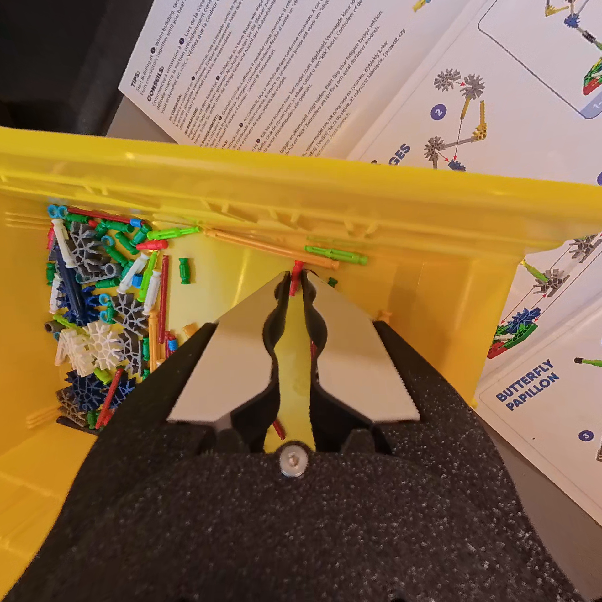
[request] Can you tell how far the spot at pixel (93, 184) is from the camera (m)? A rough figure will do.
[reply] 0.09 metres
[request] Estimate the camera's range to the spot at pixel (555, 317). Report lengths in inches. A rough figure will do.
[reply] 5 inches
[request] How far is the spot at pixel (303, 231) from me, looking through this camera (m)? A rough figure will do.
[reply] 0.11 metres
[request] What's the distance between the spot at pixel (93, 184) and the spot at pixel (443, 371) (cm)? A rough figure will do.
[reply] 15 centimetres
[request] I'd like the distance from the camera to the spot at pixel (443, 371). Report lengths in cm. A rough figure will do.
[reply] 10 centimetres
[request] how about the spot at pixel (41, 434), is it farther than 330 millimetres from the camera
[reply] no
